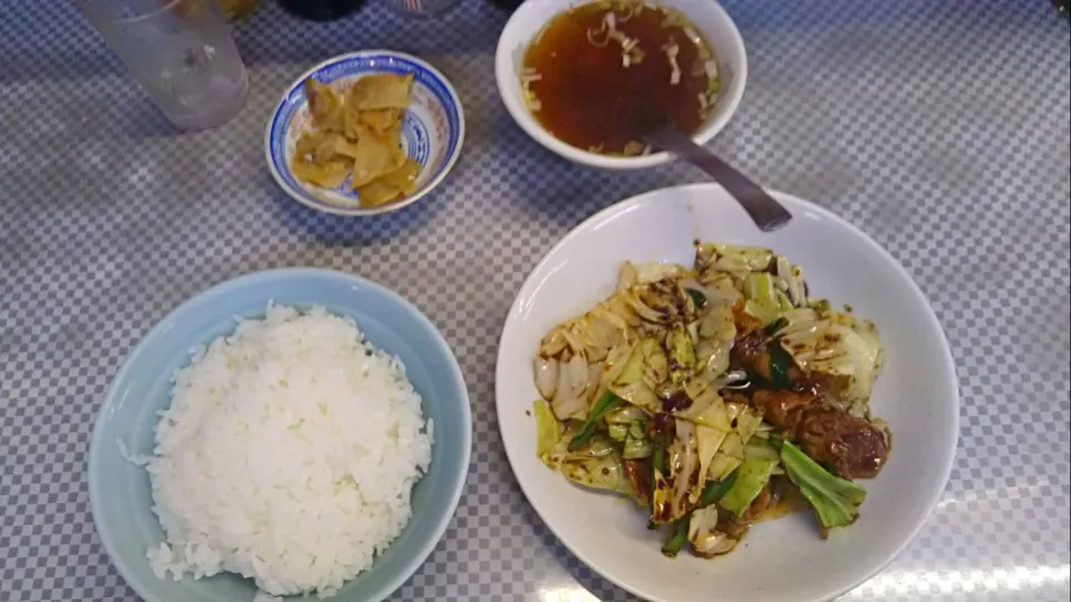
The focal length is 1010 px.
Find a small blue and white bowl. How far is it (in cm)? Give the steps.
Location: (416, 128)
Edge pixels: (267, 153), (461, 108)
Size in pixels = sqrt((461 - 267)**2 + (153 - 108)**2) = 199 px
True size ~ 10.6 cm
Distance from the camera = focal length * true size / size in pixels = 1010 * 10.6 / 199 = 53.8 cm
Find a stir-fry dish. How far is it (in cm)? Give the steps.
Location: (715, 399)
Edge pixels: (538, 379), (886, 426)
Size in pixels = sqrt((886 - 538)**2 + (426 - 379)**2) = 351 px
True size ~ 15.9 cm
Distance from the camera = focal length * true size / size in pixels = 1010 * 15.9 / 351 = 45.8 cm
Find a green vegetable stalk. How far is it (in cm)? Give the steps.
Location: (822, 488)
Edge pixels: (781, 448), (855, 520)
Size in pixels = sqrt((855 - 781)**2 + (520 - 448)**2) = 103 px
True size ~ 4.4 cm
Distance from the camera = focal length * true size / size in pixels = 1010 * 4.4 / 103 = 43.1 cm
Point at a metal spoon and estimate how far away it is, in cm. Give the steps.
Location: (724, 177)
Edge pixels: (655, 129), (785, 223)
Size in pixels = sqrt((785 - 655)**2 + (223 - 129)**2) = 160 px
True size ~ 7.7 cm
Distance from the camera = focal length * true size / size in pixels = 1010 * 7.7 / 160 = 48.6 cm
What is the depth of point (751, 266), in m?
0.491
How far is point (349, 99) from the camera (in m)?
0.542
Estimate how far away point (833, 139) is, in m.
0.564
